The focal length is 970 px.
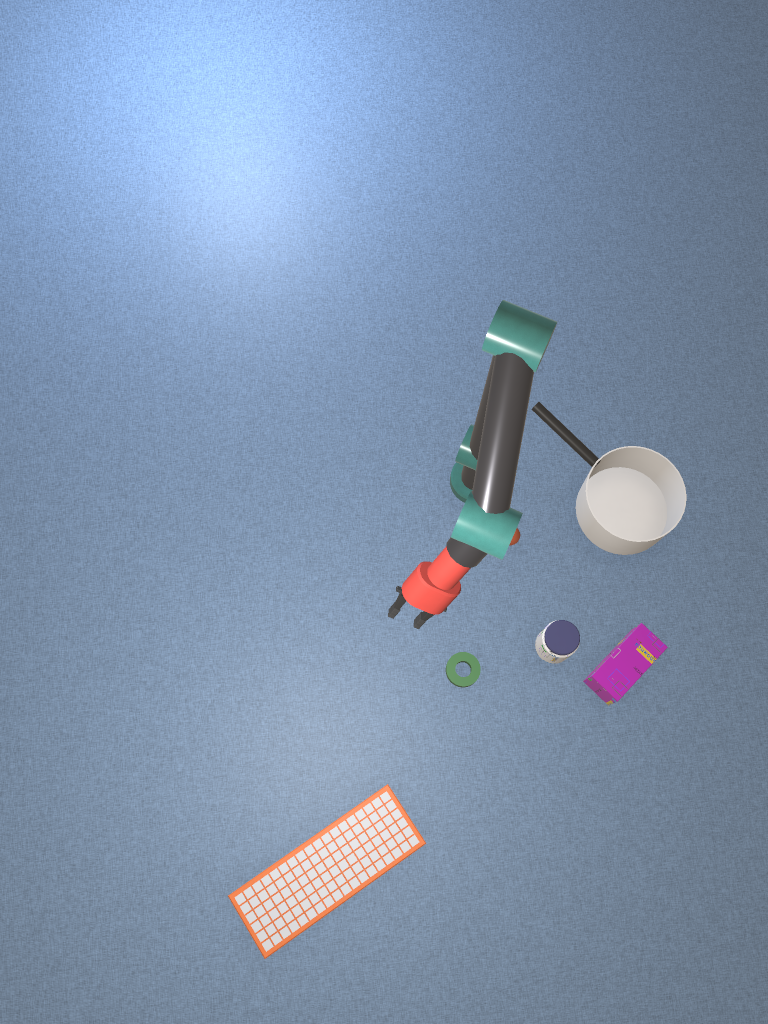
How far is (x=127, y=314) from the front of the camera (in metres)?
2.16

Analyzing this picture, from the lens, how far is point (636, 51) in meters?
2.38

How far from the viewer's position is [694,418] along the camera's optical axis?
210.1 centimetres

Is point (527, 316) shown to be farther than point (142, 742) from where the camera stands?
No

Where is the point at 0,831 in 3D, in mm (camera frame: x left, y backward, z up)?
(726, -1842, -605)

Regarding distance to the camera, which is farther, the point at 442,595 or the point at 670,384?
the point at 670,384

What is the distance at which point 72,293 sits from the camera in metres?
2.17

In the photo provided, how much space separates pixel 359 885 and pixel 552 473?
91.0 centimetres

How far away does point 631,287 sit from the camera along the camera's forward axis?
219.2 cm

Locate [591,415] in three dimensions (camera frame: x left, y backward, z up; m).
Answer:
(-0.448, -2.101, 0.208)

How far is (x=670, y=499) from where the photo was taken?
201.3 cm

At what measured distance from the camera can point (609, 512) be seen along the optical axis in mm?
2033

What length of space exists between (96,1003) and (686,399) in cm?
167.2

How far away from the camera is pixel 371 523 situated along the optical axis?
202.5cm

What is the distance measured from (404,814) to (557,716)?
355mm

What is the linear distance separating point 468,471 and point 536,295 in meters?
0.51

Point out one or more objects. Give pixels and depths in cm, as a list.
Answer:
- keyboard [326, 871]: 181.5 cm
- pot [624, 494]: 204.5 cm

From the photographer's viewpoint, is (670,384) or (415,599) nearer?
(415,599)
